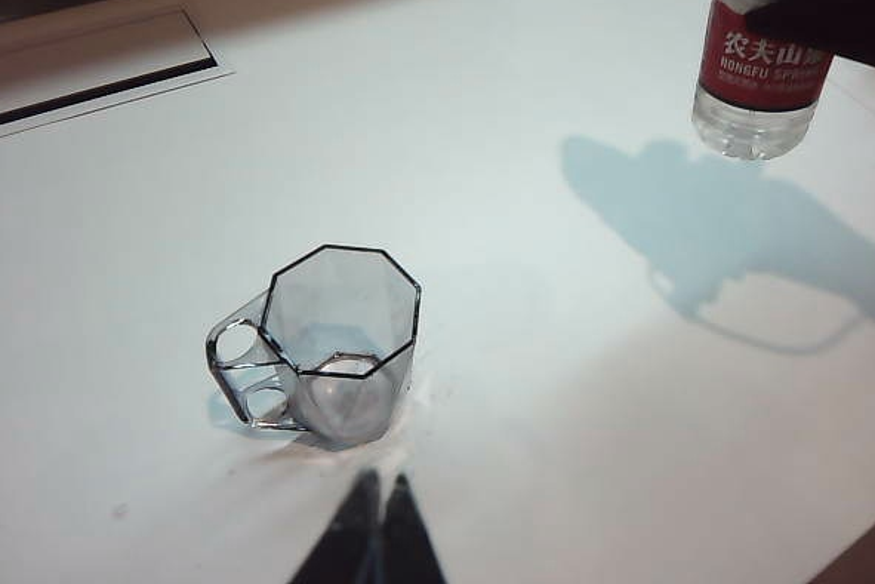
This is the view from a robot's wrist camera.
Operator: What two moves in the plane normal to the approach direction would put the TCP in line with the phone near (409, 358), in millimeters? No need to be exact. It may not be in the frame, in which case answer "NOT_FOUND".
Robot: NOT_FOUND
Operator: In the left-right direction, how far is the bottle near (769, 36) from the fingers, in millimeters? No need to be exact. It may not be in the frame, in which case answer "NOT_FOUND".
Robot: right by 159 mm
